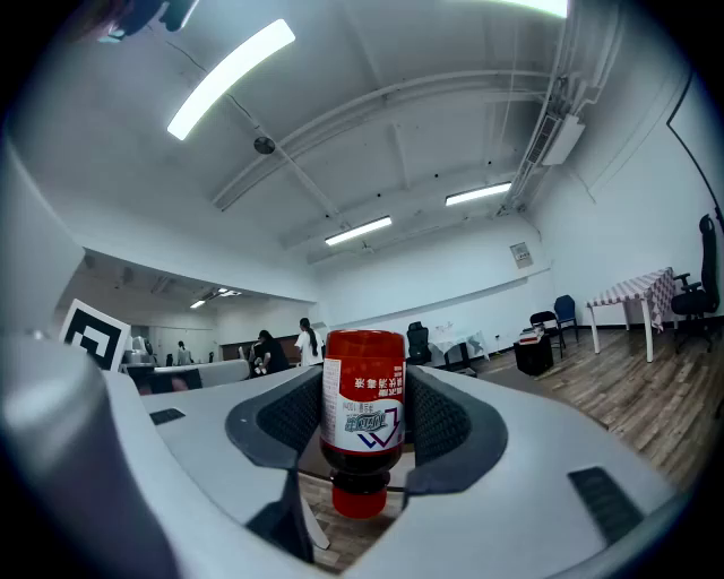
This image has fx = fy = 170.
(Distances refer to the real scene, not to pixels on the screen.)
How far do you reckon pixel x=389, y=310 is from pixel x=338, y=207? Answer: Somewhere around 270.4 centimetres.
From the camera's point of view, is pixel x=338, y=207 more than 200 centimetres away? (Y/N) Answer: Y
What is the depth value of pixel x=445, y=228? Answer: Maybe 412.4 centimetres.
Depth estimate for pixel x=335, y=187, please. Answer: I'd estimate 284.9 centimetres.
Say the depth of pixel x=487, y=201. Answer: Roughly 340.8 centimetres from the viewpoint.
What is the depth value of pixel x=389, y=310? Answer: Somewhere near 428.4 centimetres.
